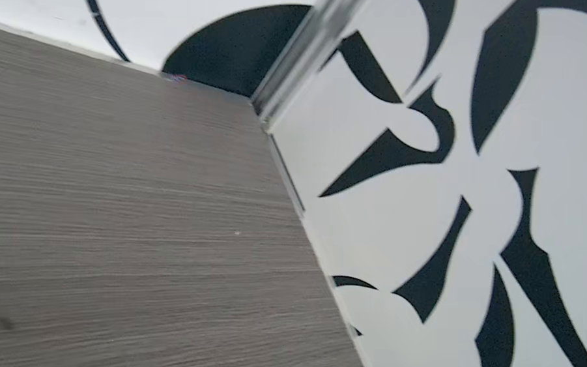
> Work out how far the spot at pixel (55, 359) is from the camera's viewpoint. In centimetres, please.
22.8 cm
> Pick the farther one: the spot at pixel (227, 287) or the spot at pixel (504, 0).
the spot at pixel (504, 0)
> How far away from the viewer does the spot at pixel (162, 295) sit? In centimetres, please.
30.6 cm
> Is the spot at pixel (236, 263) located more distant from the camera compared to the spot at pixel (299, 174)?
nope
